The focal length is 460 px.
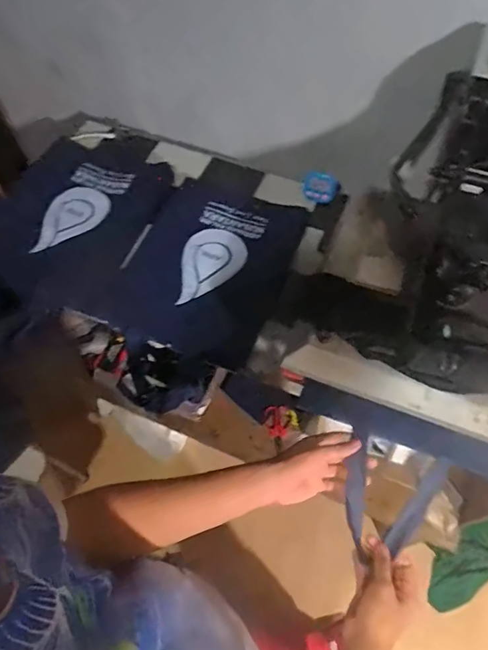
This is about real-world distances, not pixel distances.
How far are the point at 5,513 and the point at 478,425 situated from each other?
1.738ft

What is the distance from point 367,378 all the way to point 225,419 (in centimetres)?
72.3

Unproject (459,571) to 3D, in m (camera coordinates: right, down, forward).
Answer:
(0.642, 0.738, 1.345)

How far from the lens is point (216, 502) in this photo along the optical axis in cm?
54.7

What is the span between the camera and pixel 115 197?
1.05 meters

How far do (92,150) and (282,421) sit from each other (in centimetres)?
86.3

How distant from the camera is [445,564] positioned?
1357 millimetres

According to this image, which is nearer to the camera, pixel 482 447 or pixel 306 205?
pixel 482 447

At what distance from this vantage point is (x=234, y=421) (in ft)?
4.20

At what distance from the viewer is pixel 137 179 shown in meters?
1.04

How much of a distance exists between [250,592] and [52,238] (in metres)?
0.97

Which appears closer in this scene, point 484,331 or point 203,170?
point 484,331

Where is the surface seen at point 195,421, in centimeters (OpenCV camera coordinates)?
(-13.2, 26.4, 126.5)

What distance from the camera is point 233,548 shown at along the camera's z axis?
3.775 feet

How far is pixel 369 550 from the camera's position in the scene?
58.4cm

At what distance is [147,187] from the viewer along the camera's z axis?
105.3cm

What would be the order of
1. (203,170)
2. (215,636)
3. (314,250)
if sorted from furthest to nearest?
(203,170) → (314,250) → (215,636)

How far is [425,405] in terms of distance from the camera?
0.60 m

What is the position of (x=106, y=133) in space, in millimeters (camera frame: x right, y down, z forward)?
(-328, -460, 1118)

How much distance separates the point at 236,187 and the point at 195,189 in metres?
0.10

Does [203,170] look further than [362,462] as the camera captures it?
Yes

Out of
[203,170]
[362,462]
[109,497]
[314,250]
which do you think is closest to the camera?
[109,497]

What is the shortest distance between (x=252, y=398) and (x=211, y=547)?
0.39m
